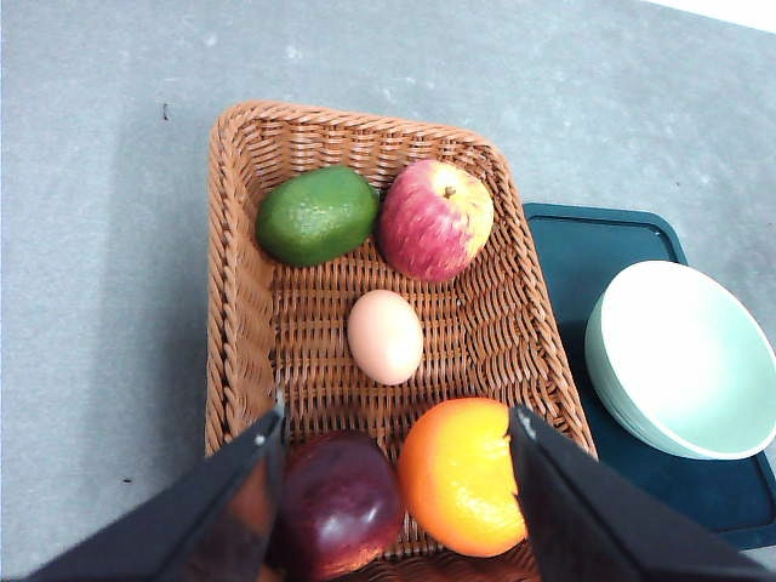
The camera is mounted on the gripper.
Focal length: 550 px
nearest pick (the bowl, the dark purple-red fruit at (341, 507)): the dark purple-red fruit
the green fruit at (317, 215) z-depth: 318 millimeters
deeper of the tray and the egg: the tray
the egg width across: 44 millimeters
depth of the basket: 294 millimeters
